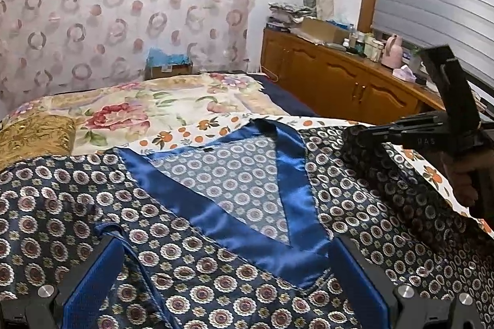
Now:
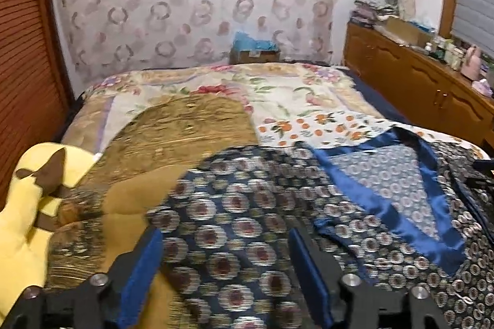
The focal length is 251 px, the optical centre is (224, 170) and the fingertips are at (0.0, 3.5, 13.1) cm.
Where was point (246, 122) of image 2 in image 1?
[58, 136]
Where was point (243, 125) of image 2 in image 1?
[54, 138]
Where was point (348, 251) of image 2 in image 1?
[134, 258]
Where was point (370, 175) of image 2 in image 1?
[199, 173]
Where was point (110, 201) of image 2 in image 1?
out of view
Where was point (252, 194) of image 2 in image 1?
[16, 199]
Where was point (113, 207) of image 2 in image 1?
out of view
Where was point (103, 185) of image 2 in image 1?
out of view
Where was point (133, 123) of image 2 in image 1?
out of view
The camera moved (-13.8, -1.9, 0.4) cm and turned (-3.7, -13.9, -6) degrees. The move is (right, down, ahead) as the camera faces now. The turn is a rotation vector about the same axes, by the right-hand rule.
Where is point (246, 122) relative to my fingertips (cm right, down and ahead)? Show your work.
Match in image 1: (58, 136)
Lens distortion: too large to triangulate
Depth ≈ 25.4 cm
Right of the camera ≈ 2.3 cm
Down from the camera ≈ -5.0 cm
From the fingertips = (right, down, depth) − fingertips = (2.3, -5.0, 25.4) − (0.0, 3.5, 13.1) = (2.3, -8.5, 12.3) cm
Between the fingers? no
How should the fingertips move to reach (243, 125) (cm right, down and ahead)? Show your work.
Match in image 1: (54, 138)
Lens distortion: too large to triangulate
Depth ≈ 24.9 cm
Right of the camera = (x − centre x) × depth / focal length = (243 − 224) × 24.9 / 251 = 1.9 cm
Down from the camera = (y − centre y) × depth / focal length = (125 − 170) × 24.9 / 251 = -4.5 cm
From the fingertips = (right, down, depth) − fingertips = (1.9, -4.5, 24.9) − (0.0, 3.5, 13.1) = (1.9, -8.0, 11.8) cm
Between the fingers? no
